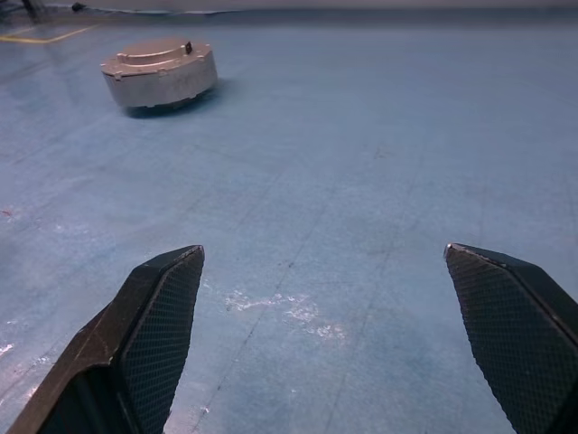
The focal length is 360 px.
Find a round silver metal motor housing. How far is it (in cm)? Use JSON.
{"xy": [163, 71], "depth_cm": 29.0}
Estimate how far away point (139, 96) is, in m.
0.302
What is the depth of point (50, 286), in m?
0.176
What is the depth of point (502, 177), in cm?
20.5
